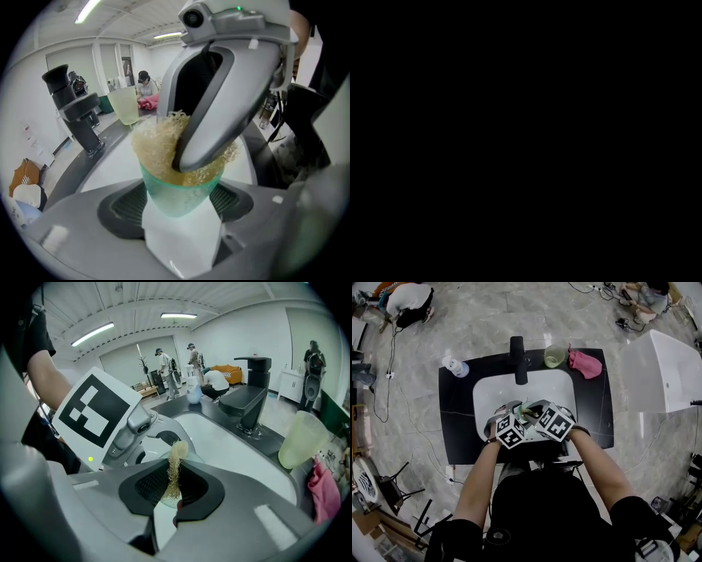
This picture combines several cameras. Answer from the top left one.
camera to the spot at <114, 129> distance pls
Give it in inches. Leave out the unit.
8.4
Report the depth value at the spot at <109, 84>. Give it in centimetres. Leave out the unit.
235.0
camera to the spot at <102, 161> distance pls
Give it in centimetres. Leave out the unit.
14.2
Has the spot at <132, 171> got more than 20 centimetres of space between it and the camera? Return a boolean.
false
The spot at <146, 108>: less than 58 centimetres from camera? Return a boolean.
true
